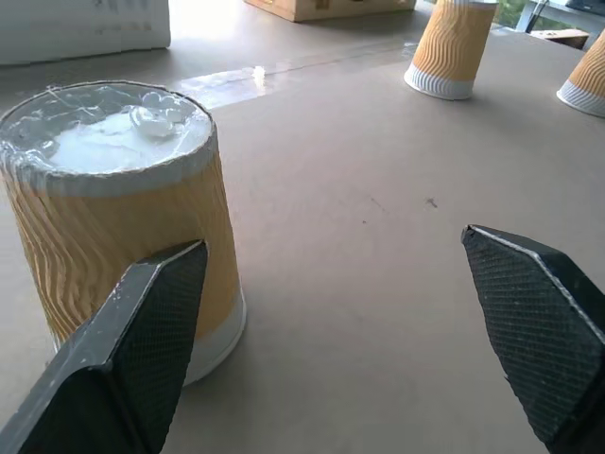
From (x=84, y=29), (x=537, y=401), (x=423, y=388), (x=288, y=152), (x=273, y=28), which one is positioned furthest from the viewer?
(x=273, y=28)

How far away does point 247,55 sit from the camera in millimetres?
391

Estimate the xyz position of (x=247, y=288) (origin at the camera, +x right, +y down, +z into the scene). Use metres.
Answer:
(-0.024, 0.026, 0.162)

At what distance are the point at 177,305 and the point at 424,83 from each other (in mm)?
362

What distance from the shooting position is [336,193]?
224mm

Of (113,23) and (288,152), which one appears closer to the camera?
(288,152)

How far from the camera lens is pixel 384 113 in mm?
321

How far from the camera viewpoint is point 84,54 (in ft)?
1.057

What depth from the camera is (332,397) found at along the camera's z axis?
0.130m

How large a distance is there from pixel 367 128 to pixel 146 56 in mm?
223

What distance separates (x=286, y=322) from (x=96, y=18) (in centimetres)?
31.9

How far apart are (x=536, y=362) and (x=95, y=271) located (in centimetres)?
10.1

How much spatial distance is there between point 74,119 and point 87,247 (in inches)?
1.42

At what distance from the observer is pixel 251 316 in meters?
0.152

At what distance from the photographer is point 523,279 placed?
2.95 inches

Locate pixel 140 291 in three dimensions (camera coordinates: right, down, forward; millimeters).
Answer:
(-30, 12, 69)

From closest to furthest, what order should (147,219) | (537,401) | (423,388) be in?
(537,401)
(147,219)
(423,388)

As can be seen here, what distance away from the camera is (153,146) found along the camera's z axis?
3.71 inches

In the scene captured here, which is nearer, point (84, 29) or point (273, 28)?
point (84, 29)

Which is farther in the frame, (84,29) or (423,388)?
(84,29)

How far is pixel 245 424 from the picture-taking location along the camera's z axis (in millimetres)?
119

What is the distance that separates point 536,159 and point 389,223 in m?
0.169

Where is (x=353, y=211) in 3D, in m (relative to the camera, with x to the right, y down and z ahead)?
(0.028, -0.010, 0.213)
